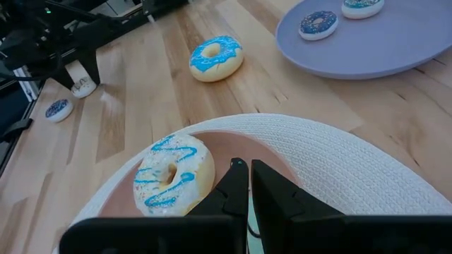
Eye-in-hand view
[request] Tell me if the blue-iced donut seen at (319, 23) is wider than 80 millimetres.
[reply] Nope.
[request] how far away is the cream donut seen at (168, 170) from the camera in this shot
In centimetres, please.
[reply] About 22.0 centimetres.
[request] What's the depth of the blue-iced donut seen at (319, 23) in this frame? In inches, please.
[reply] 12.1 inches, roughly.
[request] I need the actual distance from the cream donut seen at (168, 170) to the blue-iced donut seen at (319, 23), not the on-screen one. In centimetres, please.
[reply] About 27.3 centimetres.
